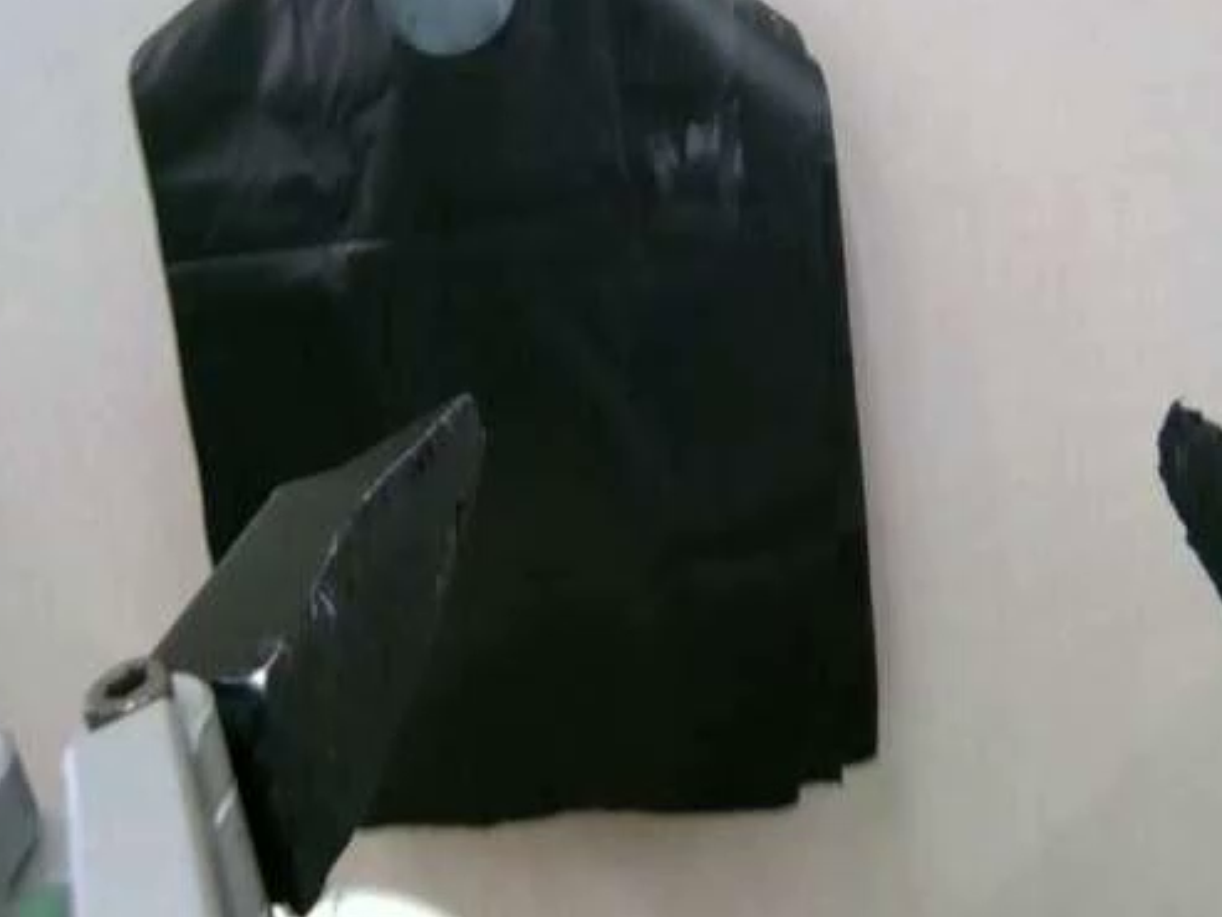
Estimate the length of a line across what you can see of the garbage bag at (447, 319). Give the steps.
Real size ≈ 31.8 cm
Endpoints: (180, 342), (845, 286)
Size in pixels = √((845 - 180)² + (342 - 286)²) = 667 px
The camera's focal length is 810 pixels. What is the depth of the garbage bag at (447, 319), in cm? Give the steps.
Distance = focal length × real size / size in pixels = 810 × 31.8 / 667 = 38.6 cm
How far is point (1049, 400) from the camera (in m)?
0.404
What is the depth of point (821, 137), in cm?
35.0
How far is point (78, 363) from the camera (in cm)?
47.9
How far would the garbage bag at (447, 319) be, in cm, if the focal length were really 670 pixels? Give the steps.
Distance = focal length × real size / size in pixels = 670 × 31.8 / 667 = 31.9 cm
